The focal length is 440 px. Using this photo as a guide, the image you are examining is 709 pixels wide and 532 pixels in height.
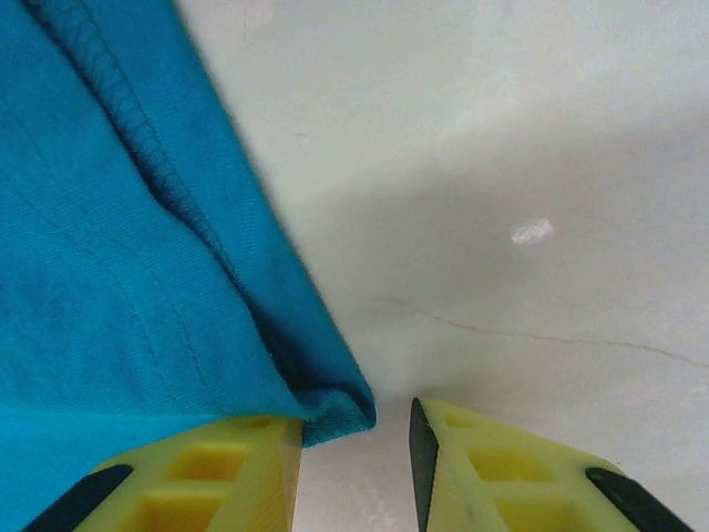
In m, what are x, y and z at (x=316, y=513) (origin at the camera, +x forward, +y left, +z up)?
(0.113, 0.009, -0.065)

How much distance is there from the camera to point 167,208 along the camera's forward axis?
7.7cm

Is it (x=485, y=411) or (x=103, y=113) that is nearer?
(x=103, y=113)

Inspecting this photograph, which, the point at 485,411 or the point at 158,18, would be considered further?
the point at 485,411

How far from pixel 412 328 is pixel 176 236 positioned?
0.158 feet

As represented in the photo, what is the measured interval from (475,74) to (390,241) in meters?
0.031

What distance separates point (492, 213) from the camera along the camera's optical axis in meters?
0.077

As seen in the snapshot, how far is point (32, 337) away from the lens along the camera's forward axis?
0.286ft

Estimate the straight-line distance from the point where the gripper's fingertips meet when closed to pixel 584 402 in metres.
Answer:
0.050

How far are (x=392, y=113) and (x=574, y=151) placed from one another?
3.1cm

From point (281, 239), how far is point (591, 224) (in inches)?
2.18

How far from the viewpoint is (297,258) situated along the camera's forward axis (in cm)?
8.2

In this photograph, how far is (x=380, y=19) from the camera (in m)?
0.064

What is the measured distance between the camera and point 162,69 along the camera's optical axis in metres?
0.067

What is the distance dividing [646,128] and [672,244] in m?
0.023

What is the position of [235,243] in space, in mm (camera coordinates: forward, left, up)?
(79, 21, 4)

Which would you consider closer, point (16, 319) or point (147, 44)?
point (147, 44)

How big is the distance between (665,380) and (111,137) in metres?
0.117

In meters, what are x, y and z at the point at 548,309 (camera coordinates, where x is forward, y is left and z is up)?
(0.085, -0.039, -0.009)

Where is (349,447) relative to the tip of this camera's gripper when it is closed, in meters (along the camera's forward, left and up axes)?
(0.009, 0.002, -0.009)

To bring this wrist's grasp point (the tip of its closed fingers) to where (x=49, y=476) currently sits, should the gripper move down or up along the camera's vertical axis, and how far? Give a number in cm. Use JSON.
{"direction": "down", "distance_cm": 1.9}

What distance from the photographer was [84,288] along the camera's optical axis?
83mm

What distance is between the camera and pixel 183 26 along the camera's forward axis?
65 millimetres

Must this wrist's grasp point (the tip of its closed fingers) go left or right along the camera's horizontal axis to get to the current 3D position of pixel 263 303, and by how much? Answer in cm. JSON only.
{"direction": "left", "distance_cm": 1.8}

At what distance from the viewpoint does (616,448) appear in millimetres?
101
